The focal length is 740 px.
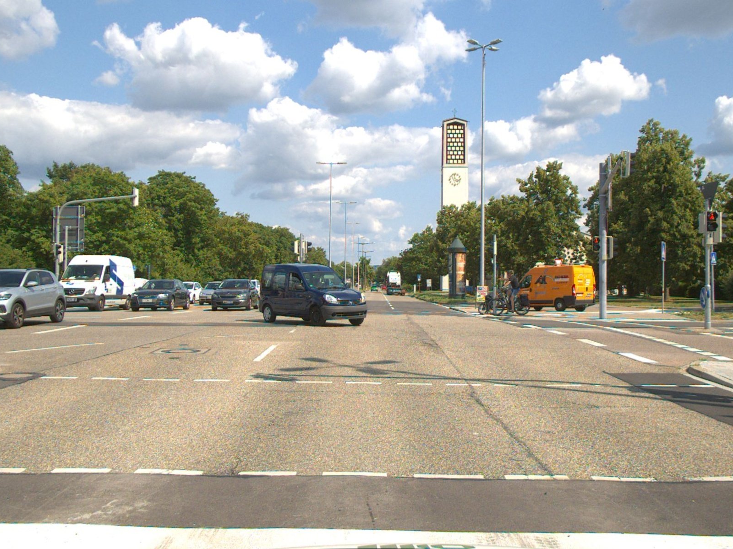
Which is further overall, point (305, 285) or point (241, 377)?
point (305, 285)

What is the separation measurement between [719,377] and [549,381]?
2510mm

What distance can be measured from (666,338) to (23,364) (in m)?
13.5

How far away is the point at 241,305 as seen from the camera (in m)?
34.2

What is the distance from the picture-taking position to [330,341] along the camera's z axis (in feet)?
53.1

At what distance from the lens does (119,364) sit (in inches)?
466

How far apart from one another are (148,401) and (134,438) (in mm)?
1878

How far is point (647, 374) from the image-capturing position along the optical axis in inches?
441

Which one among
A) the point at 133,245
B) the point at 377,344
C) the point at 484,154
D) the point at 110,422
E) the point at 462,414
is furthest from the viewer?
the point at 133,245

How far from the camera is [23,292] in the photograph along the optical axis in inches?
806

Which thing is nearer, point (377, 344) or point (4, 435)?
point (4, 435)

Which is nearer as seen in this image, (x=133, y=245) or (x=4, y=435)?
(x=4, y=435)

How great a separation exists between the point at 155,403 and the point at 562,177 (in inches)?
1989

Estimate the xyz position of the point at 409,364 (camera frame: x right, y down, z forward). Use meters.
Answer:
(0.73, 1.44, 12.46)

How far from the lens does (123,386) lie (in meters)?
9.62

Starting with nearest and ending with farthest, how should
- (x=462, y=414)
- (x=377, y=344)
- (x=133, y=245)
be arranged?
(x=462, y=414), (x=377, y=344), (x=133, y=245)

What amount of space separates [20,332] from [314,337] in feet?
26.0

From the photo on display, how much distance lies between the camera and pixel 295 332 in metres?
18.5

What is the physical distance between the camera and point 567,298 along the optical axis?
133 ft

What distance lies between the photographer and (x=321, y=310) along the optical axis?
2116 centimetres

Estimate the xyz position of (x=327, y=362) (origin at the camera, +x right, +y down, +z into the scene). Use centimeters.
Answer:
(-65, 141, 1246)

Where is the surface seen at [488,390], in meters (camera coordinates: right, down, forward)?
(1.60, 1.45, 9.66)

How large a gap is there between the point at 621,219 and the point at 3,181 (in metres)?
51.5
